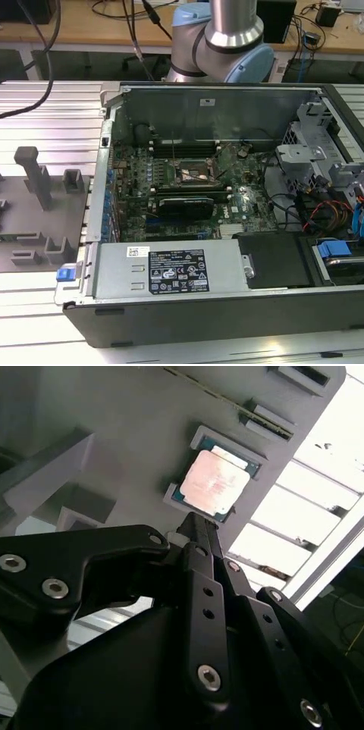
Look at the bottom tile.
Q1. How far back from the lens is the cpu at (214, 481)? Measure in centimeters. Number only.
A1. 22.6

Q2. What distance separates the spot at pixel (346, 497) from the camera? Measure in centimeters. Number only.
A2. 25.1

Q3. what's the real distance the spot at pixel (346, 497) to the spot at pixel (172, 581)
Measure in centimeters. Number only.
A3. 20.7

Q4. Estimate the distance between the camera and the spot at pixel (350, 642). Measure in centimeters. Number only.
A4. 151.4

